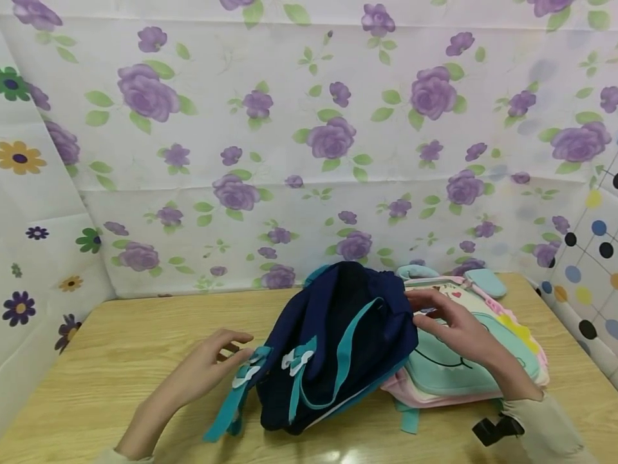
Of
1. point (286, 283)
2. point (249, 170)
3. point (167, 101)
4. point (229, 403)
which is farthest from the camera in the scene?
point (286, 283)

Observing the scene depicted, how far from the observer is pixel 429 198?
0.632m

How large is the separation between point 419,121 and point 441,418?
1.813 ft

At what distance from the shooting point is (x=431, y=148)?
0.570 meters

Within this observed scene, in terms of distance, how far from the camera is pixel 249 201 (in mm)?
641

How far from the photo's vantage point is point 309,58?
48.8 centimetres

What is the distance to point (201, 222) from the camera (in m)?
0.655

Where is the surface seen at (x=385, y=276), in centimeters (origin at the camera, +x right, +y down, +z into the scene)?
(12.9, 8.2, 52.0)

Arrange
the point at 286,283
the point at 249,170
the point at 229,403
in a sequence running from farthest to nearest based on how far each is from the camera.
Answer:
the point at 286,283
the point at 249,170
the point at 229,403

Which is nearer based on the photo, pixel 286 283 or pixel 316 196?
pixel 316 196

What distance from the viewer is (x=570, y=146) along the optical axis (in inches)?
21.42

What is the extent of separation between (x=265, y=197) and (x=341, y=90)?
25.6 cm

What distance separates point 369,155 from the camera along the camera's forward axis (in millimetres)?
581

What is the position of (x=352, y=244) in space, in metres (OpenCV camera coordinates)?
(0.098, 0.030, 0.701)

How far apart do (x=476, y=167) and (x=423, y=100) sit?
0.631ft

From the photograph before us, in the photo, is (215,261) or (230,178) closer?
(230,178)

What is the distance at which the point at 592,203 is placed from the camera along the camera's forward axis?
540mm

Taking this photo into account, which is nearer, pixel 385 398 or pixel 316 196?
pixel 385 398

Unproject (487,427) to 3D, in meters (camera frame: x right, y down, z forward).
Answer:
(0.229, 0.278, 0.384)

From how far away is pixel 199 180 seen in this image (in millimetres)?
602

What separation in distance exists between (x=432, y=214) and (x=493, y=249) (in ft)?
0.679

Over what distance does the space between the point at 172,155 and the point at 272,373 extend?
1.421 feet

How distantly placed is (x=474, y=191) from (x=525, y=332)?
31.7 centimetres
